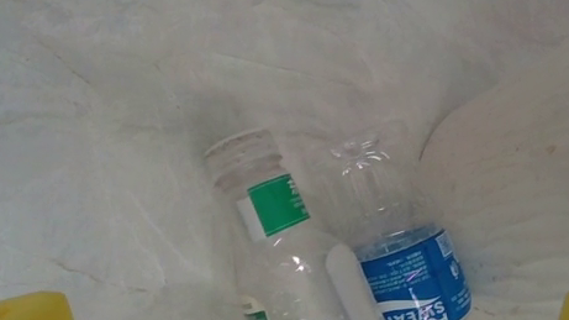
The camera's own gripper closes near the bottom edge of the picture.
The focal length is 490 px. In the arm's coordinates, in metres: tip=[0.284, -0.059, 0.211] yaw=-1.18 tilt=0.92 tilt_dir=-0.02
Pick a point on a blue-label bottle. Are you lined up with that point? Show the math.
Blue-label bottle: at (407, 284)
Where the gripper would land if lowered straight down: (145, 317)
Gap right in the picture ≈ 0.124 m
Gap up in the picture ≈ 0.016 m
Picture right, in the arm's axes = (cos(yaw), sin(yaw)) = (cos(-1.18), sin(-1.18)) = (0.381, -0.925)
Picture up, in the arm's axes = (-sin(yaw), cos(yaw)) = (0.925, 0.381)
Move = gap right × picture right + gap up × picture up = 0.124 × (0.381, -0.925) + 0.016 × (0.925, 0.381) = (0.062, -0.109) m
Target = tip + move = (0.284, -0.059) + (0.062, -0.109) = (0.346, -0.168) m
Length of the move = √(0.062² + (-0.109)²) = 0.125 m
Lined up (within 0.02 m)? 0.125 ≥ 0.02, so no
